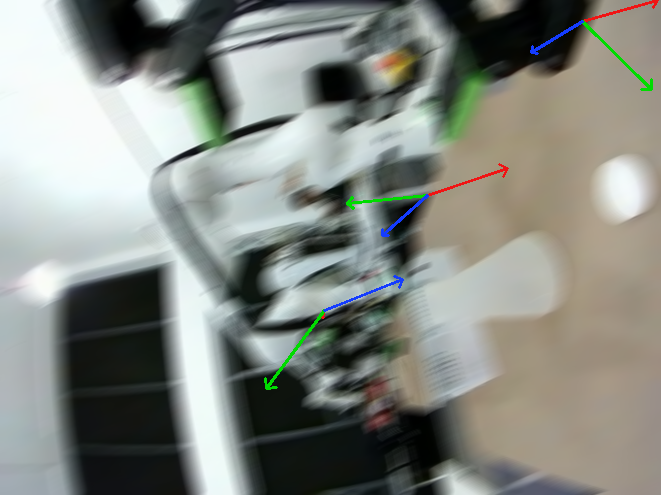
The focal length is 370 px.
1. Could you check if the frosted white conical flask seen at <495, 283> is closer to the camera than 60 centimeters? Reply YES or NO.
YES.
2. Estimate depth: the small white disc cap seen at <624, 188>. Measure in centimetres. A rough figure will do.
Close to 24 centimeters.
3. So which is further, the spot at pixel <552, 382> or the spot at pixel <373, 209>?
That would be the spot at pixel <373, 209>.
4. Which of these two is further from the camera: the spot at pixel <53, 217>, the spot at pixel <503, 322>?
The spot at pixel <53, 217> is the more distant one.
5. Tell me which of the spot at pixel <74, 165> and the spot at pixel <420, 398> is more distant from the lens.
The spot at pixel <74, 165> is more distant.
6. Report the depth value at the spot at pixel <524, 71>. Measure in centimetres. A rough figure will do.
35 centimeters from the camera.
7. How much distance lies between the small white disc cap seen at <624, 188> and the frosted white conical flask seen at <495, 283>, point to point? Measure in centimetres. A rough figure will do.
Around 20 centimeters, point to point.
